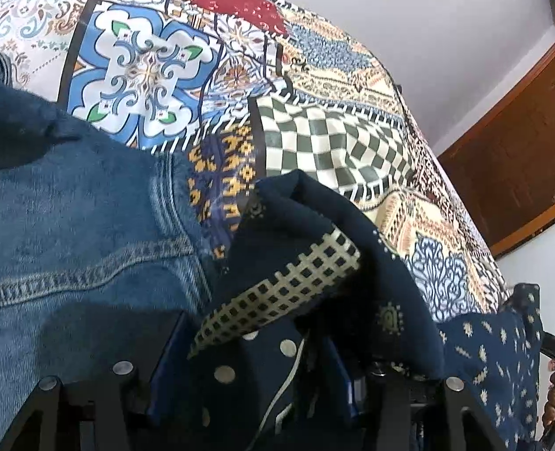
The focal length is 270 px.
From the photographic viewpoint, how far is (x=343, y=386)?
0.07m

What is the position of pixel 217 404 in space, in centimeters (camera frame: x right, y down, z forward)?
(-2.0, 6.4, 8.0)

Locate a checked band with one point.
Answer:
(279, 285)

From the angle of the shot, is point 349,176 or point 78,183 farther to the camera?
point 349,176

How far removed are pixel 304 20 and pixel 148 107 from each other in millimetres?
320

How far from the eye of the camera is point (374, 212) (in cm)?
18.8

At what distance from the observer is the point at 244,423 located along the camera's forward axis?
77 millimetres

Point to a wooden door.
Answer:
(530,140)

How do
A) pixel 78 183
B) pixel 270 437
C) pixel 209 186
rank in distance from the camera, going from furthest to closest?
pixel 209 186 → pixel 78 183 → pixel 270 437

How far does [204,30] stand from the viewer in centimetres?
20.8

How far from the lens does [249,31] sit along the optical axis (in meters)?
0.26

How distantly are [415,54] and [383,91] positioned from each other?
1268 millimetres

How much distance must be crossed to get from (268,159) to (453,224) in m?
0.35

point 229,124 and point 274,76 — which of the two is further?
point 274,76

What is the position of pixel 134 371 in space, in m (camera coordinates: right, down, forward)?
(-0.041, 0.042, 0.063)

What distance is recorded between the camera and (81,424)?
47 mm

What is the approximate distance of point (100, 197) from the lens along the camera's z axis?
138 millimetres

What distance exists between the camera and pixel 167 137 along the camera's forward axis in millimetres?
198

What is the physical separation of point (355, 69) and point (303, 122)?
0.577ft
